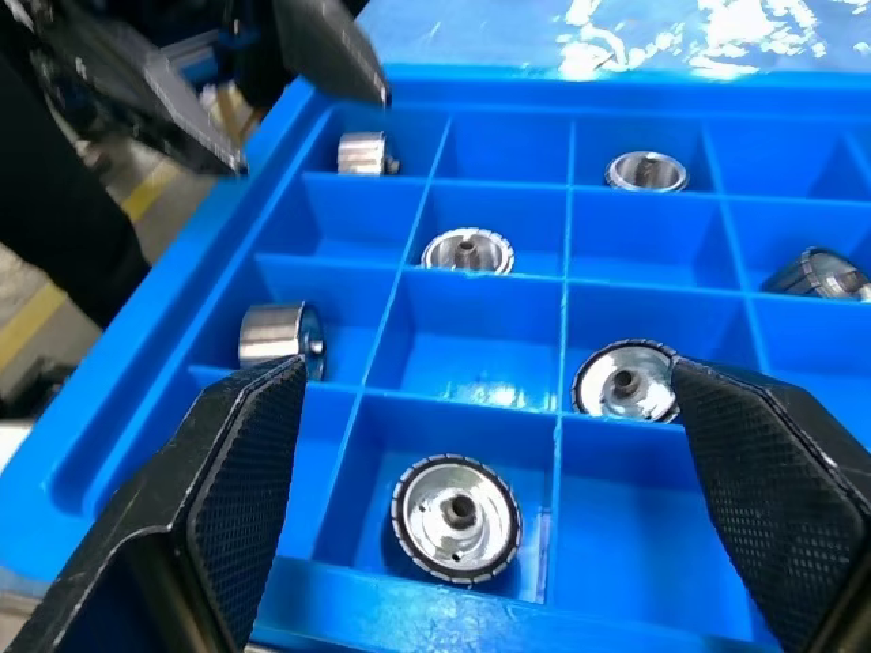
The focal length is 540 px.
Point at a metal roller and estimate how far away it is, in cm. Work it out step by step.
Location: (276, 329)
Endpoints: (240, 340), (323, 340)
Size in the image = 323 - 240 = 83 px
Physical size ~ 2.9 cm
Distance from the camera = focal length * physical size / size in the image = 540 * 2.9 / 83 = 18.9 cm
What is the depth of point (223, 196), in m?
0.188
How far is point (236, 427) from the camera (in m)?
0.071
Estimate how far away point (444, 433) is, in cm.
15.7
